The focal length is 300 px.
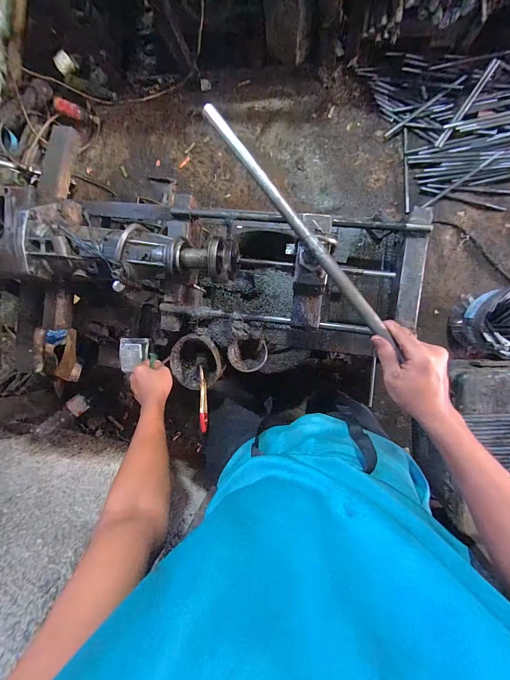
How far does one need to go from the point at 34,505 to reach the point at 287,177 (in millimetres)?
1524

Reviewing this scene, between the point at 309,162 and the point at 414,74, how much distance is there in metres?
0.477

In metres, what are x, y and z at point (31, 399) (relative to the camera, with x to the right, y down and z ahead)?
(-1.074, 0.285, 1.438)

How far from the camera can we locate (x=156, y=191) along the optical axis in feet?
3.855

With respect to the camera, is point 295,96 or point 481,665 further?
point 295,96

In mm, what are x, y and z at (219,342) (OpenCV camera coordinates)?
(-77, 5, 655)

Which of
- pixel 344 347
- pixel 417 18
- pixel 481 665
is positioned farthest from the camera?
pixel 417 18

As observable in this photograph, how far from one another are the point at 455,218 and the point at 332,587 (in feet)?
4.662

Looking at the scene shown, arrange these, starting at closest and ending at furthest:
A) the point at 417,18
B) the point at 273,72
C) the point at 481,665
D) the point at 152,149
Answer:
the point at 481,665, the point at 417,18, the point at 273,72, the point at 152,149

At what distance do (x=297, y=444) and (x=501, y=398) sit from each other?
746 mm

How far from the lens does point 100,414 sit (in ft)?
4.826

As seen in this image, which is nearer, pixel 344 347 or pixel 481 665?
pixel 481 665

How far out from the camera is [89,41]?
1329 millimetres

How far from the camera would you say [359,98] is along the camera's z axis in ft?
4.054

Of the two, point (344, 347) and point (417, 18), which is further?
point (417, 18)

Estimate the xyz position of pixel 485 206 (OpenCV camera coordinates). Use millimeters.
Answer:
(920, -534, 1197)

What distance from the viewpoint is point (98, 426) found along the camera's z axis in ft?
4.828

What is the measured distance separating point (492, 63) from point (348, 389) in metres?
1.324

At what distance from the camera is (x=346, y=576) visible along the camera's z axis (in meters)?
0.237

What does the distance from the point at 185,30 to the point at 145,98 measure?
0.346 metres

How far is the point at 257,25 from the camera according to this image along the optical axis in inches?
44.39

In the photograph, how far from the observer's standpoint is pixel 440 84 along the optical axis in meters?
1.146

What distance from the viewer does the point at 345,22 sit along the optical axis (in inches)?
43.52
